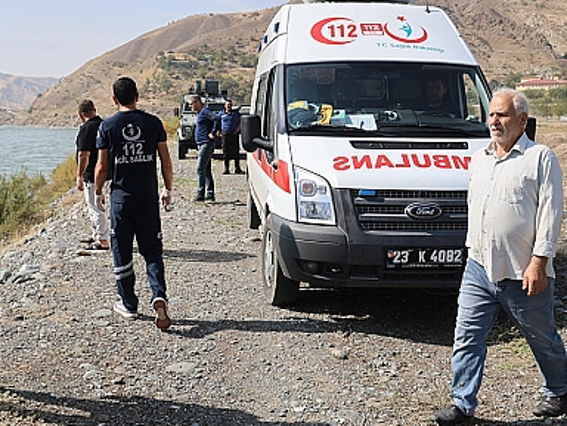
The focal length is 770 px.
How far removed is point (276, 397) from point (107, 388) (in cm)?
115

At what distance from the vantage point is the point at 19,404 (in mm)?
4698

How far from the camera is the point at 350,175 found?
20.3 feet

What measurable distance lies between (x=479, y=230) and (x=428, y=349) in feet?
6.10

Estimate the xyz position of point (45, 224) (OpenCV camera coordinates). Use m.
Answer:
(-4.66, 0.21, 14.74)

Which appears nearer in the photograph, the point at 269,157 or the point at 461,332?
the point at 461,332

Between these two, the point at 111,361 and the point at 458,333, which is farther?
the point at 111,361

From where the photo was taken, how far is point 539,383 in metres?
5.31

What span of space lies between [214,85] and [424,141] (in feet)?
71.5

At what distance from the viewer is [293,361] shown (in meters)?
5.75

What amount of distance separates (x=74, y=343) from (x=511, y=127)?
12.0 ft

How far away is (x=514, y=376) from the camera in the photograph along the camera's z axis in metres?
5.48

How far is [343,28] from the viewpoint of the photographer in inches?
303

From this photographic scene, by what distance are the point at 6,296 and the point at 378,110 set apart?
13.6 ft

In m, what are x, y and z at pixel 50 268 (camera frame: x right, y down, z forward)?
(-2.73, 0.65, 8.86)

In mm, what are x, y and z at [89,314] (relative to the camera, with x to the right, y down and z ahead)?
(-1762, 917, 6845)

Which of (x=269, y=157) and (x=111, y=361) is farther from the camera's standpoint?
(x=269, y=157)

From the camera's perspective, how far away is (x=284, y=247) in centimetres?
635

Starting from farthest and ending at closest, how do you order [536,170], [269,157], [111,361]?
[269,157], [111,361], [536,170]

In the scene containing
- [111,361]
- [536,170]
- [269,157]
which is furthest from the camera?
[269,157]

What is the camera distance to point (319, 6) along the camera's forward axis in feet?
26.5

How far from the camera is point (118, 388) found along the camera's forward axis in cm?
511

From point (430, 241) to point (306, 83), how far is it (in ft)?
6.91
